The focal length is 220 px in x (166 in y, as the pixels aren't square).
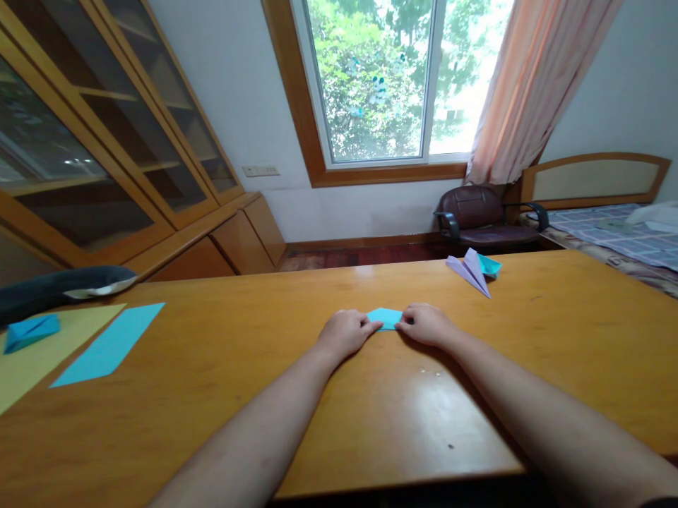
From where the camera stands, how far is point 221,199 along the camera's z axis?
1454mm

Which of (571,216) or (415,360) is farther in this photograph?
(571,216)

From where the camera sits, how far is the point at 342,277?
2.004 ft

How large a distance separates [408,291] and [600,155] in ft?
6.559

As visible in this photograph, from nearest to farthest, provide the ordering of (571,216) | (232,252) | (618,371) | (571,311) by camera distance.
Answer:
(618,371) < (571,311) < (232,252) < (571,216)

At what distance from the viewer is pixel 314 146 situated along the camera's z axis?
149.1 cm

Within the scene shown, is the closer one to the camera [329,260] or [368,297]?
[368,297]

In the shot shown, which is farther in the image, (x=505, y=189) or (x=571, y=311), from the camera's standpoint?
(x=505, y=189)

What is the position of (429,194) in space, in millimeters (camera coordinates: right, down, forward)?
(728, -638, 1696)

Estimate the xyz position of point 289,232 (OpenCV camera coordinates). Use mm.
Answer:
(-423, -253, 2029)

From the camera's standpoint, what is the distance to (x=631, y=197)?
1429 mm

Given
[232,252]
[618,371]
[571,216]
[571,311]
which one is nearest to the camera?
[618,371]

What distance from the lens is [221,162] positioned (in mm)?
1544

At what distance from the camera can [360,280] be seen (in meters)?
0.586

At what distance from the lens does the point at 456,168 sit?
4.894ft

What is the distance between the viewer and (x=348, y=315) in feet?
1.314

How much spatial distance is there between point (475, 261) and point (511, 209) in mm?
1429

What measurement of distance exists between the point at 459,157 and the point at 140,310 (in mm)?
1924

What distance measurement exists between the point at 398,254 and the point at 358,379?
1693mm

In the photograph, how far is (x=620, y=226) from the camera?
1.135 meters

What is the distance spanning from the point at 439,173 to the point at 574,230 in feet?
3.324

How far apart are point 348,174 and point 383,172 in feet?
0.829

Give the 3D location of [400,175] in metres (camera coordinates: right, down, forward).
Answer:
(0.464, -0.770, 1.591)
